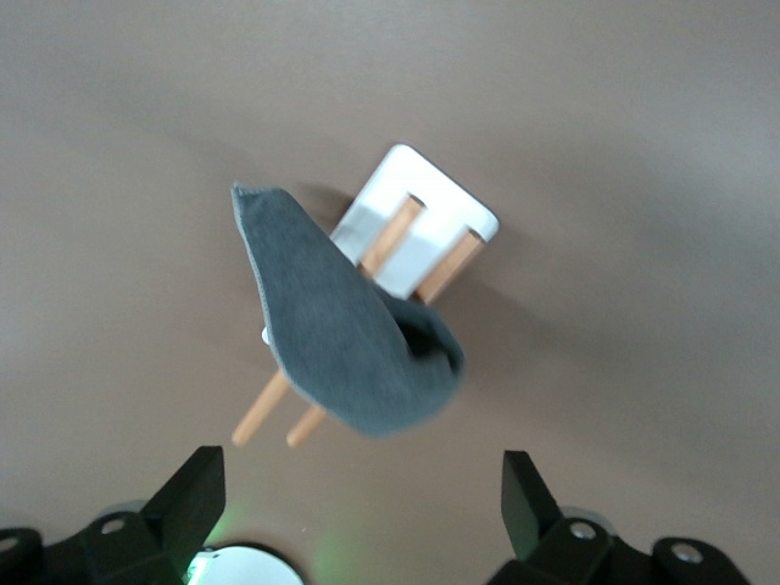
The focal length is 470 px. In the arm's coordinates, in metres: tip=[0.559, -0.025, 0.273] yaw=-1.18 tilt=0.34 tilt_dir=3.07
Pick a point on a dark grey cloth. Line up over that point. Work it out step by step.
Dark grey cloth: pixel (372, 356)
Spot straight below the gripper: (414, 305)
Error right in the image: about -0.014 m
Error up in the image: about -0.002 m
Image right, in the arm's axes = (cos(yaw), sin(yaw)) = (cos(-1.18), sin(-1.18)) = (0.381, -0.925)
Image up, in the arm's axes = (-sin(yaw), cos(yaw)) = (0.925, 0.381)
Move = error right * image right + error up * image up = -0.014 * (0.381, -0.925) + (-0.002) * (0.925, 0.381) = (-0.007, 0.012) m
New position = tip + move = (0.559, -0.025) + (-0.007, 0.012) = (0.552, -0.013) m
Length of the move = sqrt((-0.007)^2 + 0.012^2) = 0.014 m
Lined up before moving (within 0.02 m)? 0.014 < 0.02, so yes
